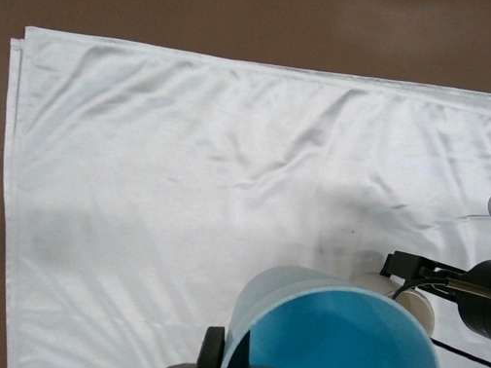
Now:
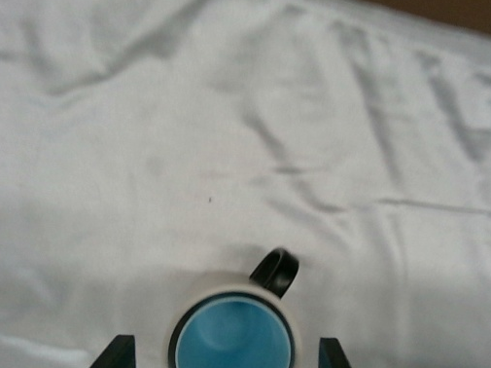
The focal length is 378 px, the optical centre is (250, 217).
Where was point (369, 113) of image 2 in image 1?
[448, 161]
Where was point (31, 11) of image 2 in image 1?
[233, 126]
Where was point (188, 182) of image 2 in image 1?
[338, 222]
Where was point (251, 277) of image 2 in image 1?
[381, 274]
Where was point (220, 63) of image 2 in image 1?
[353, 143]
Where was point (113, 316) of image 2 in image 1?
hidden
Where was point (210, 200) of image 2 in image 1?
[352, 231]
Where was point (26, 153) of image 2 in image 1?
[240, 218]
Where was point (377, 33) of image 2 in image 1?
[452, 106]
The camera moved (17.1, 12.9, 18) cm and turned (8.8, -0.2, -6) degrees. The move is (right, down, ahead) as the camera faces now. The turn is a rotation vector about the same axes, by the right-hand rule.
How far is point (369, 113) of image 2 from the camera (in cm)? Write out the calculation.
Same point in image 1: (448, 161)
Lens distortion: small
Corrected for the turn = (448, 161) rotated by (-8.8, 0.2, 6) degrees = (450, 240)
Disparity in y = 240 - 113 = 127 px
Pixels from centre = 240 - 217 = 23 px
Depth = (focal length * move down - pixels from centre * move ahead) / disparity = (378 * 12.9 - 23 * 18) / 127 = (4876.2 - 414) / 127 = 4462.2 / 127 = 35.1 cm
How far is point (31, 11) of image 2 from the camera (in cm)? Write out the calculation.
Same point in image 1: (233, 126)
Lens distortion: small
Corrected for the turn = (233, 126) rotated by (-8.8, 0.2, 6) degrees = (241, 184)
Disparity in x = 241 - 31 = 210 px
Pixels from centre = 241 - 250 = -9 px
Depth = (focal length * move right - pixels from centre * move ahead) / disparity = (378 * 17.1 - (-9) * 18) / 210 = (6463.8 - (-162)) / 210 = 6625.8 / 210 = 31.6 cm
